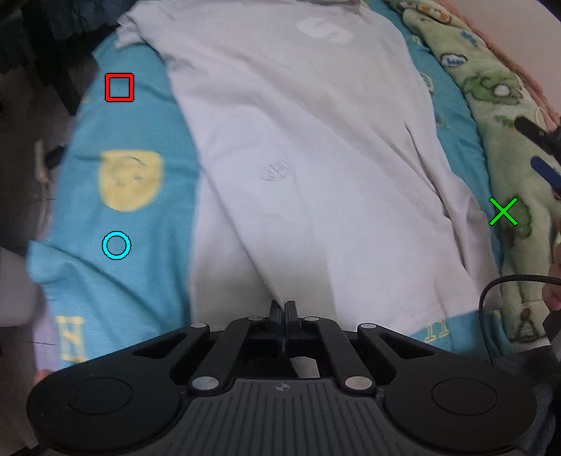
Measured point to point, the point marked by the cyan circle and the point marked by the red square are 9.5 in apart.
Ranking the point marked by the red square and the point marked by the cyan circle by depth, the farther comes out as the point marked by the red square.
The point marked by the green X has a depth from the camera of 13.1 in.
